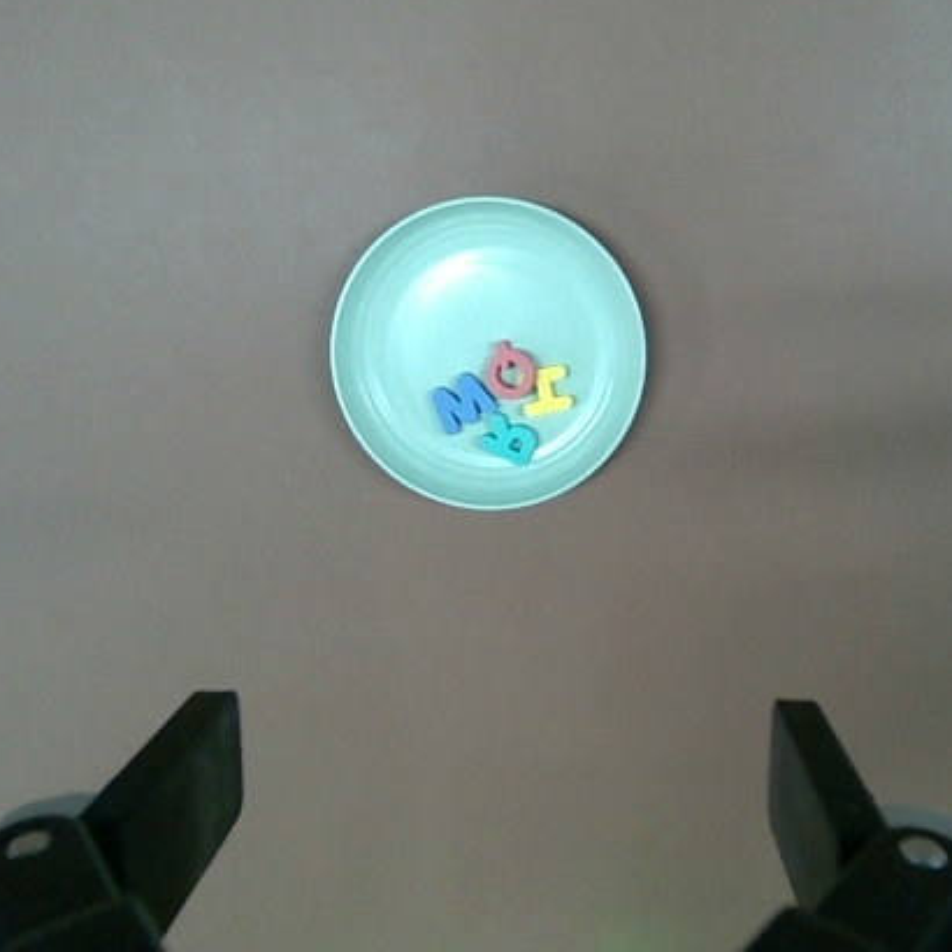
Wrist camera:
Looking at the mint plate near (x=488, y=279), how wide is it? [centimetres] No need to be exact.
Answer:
20
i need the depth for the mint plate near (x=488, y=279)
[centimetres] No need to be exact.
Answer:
58
